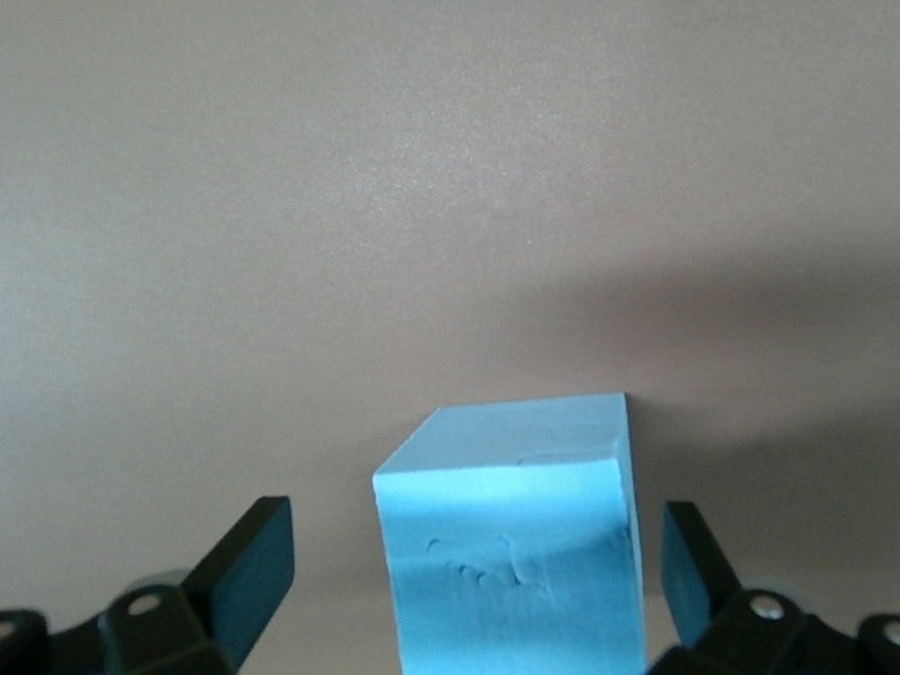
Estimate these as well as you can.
In the wrist camera image, the vertical offset of the blue block at column 508, row 505 from the gripper's pointing line is 0.6 in up.
The sideways correction needed to align the end effector with the blue block at column 508, row 505 is 0.3 in to the right.
